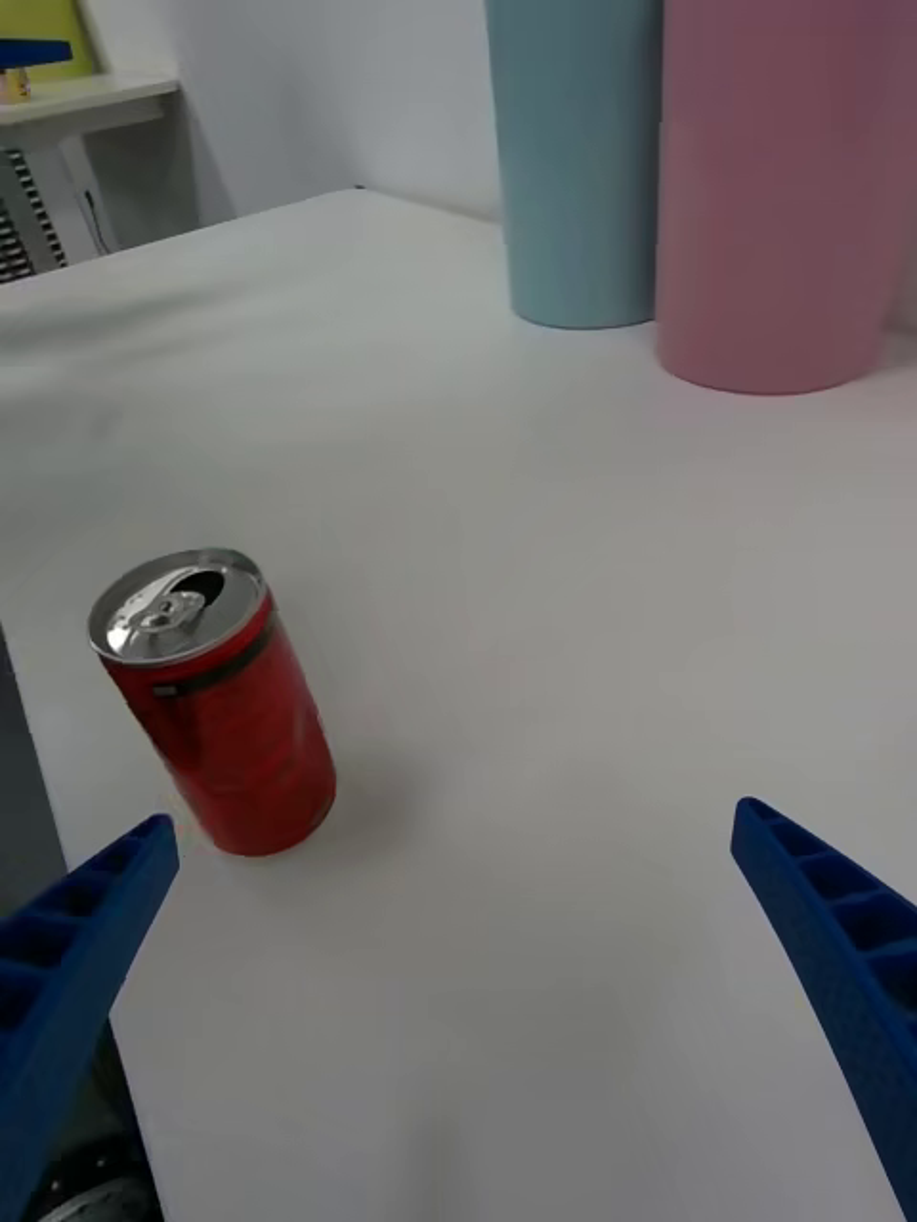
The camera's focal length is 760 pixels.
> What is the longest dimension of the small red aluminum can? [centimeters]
10.8
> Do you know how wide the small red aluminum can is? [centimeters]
5.1
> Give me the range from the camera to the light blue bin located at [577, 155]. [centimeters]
51.2
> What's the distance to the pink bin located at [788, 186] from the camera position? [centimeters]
40.2
